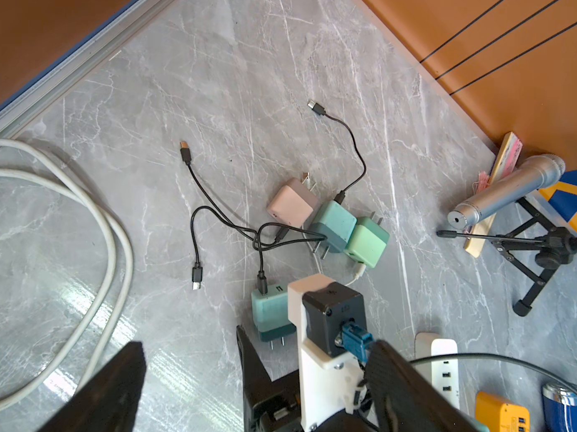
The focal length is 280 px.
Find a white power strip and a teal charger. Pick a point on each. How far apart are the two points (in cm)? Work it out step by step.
White power strip: pixel (440, 372), depth: about 33.1 cm
Teal charger: pixel (335, 222), depth: about 32.4 cm
Difference across the image: about 21.1 cm
Depth difference = 33.1 - 32.4 = 0.7 cm
Distance = sqrt(difference across the image^2 + depth difference^2) = sqrt(21.1^2 + 0.7^2) = 21.1 cm
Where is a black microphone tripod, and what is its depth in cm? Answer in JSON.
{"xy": [557, 246], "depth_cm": 33.1}
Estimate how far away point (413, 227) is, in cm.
38.5
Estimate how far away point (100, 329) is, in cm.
26.7
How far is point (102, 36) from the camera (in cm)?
31.4
